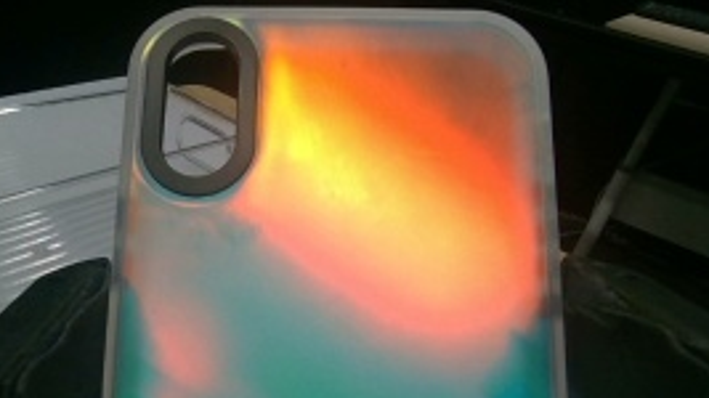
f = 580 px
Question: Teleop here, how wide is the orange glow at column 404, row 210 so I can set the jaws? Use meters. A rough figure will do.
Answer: about 0.04m

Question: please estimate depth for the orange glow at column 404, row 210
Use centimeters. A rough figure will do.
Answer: about 9cm

